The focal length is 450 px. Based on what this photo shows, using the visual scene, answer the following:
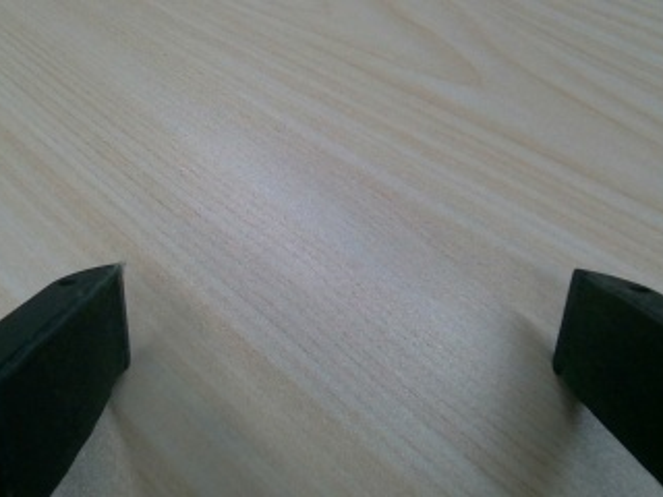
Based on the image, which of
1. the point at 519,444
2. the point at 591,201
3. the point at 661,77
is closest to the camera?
the point at 519,444

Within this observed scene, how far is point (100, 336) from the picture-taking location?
69 mm

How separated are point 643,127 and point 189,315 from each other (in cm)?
13.7

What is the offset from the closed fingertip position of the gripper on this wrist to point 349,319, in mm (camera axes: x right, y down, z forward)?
(4, 10, -9)

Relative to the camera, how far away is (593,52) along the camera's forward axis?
5.94 inches

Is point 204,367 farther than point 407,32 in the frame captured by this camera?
No

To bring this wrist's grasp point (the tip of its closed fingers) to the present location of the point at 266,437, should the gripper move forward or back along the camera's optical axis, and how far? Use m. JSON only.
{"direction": "back", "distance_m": 0.021}

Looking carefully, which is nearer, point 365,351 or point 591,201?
point 365,351

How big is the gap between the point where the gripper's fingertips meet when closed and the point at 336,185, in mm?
25

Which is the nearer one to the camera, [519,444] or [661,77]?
[519,444]

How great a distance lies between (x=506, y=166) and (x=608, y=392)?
6.8 centimetres

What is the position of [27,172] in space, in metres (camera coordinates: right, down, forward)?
(-0.083, -0.021, 0.116)

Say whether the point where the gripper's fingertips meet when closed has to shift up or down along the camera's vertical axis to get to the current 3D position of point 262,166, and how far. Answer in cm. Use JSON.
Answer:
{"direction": "up", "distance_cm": 2.9}

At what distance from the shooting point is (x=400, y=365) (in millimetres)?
100

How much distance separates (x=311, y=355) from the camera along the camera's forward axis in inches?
3.93

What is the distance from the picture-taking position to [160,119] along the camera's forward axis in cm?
12.7

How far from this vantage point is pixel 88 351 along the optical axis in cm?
6.5

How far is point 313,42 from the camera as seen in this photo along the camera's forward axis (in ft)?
0.48

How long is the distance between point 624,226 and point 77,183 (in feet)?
0.47

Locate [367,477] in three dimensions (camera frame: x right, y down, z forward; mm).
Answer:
(7, 45, 90)

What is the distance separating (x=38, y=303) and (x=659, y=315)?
3.53 inches

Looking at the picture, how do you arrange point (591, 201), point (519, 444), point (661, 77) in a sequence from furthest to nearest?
point (661, 77) > point (591, 201) > point (519, 444)

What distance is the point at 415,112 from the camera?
0.13 metres

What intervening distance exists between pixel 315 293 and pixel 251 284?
0.60 inches

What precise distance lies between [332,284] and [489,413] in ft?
0.14

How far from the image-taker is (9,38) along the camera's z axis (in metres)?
0.14

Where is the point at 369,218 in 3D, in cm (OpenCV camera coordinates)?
(1.0, -0.8, 11.7)
